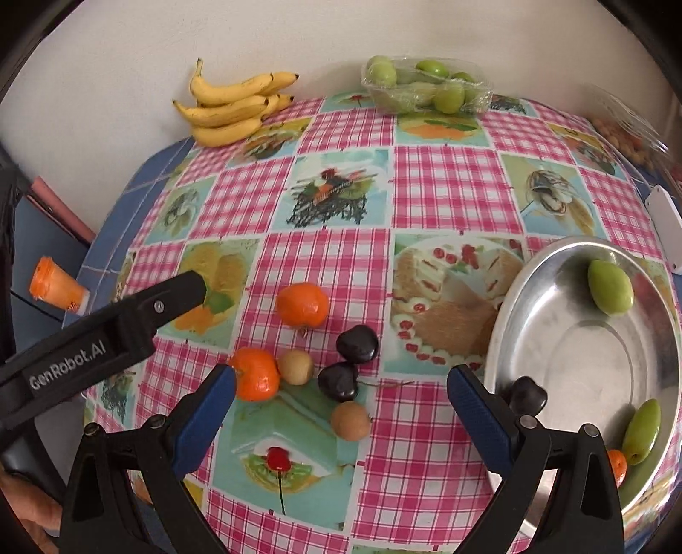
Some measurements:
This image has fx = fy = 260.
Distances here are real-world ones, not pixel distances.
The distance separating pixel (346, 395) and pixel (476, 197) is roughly 205mm.
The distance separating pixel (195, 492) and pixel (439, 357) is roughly 235mm.
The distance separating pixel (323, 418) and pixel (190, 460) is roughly 116mm.
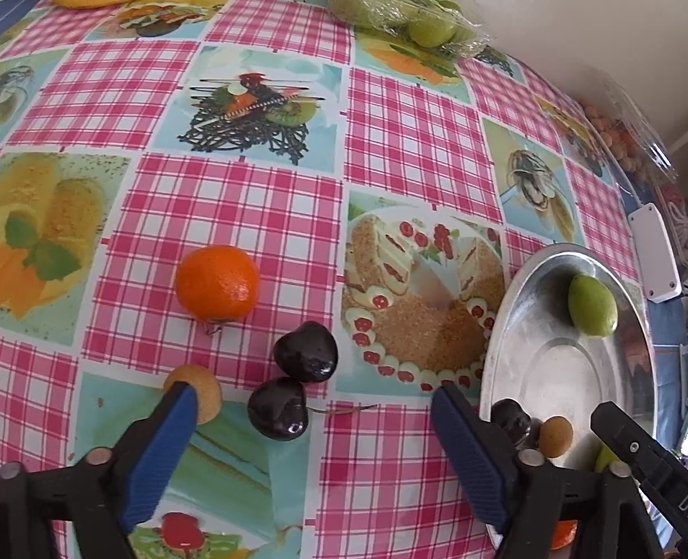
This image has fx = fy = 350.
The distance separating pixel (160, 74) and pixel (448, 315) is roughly 254mm.
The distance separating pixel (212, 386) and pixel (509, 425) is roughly 148mm.
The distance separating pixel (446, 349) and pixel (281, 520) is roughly 123mm.
